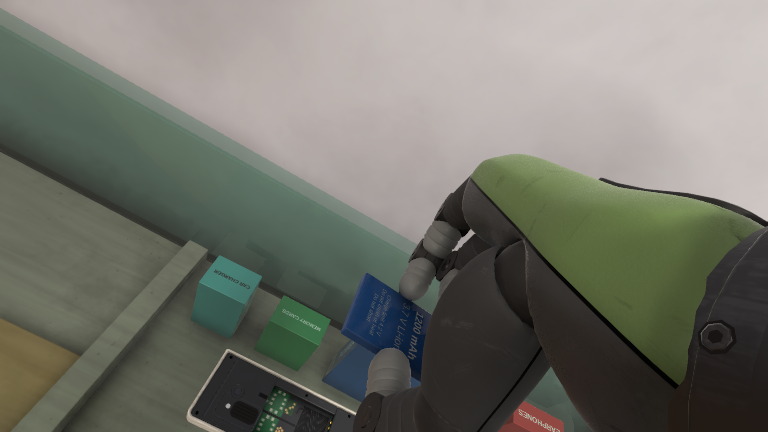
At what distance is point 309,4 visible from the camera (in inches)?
14.64

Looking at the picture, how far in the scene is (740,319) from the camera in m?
0.043

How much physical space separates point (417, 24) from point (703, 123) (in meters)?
0.271

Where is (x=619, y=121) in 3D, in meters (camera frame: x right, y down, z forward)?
(0.221, -0.089, 0.364)

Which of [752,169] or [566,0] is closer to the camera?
[566,0]

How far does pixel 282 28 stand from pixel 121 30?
208 mm

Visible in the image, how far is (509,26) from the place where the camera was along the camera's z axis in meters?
0.338

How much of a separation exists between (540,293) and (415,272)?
0.109 m

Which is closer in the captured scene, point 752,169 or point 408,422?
point 408,422

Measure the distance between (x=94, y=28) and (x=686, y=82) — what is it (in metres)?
0.620

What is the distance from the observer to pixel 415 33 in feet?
1.190

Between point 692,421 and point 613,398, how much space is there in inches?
0.55

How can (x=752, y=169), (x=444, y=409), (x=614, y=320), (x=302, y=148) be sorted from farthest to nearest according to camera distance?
1. (x=302, y=148)
2. (x=752, y=169)
3. (x=444, y=409)
4. (x=614, y=320)

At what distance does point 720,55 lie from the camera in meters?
0.311

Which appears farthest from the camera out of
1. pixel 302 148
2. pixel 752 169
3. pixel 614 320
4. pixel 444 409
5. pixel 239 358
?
pixel 302 148

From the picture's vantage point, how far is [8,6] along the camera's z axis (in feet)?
1.536

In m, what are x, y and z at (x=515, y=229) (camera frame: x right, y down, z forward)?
(0.031, 0.003, 0.092)

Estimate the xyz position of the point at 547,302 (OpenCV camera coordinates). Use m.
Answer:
(0.030, 0.016, 0.070)

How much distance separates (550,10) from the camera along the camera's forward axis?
32.2 cm

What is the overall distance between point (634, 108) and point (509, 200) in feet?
1.091

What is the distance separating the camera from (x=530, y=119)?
385 mm

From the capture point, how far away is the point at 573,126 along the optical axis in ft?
1.240

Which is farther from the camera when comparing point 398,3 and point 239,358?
point 398,3
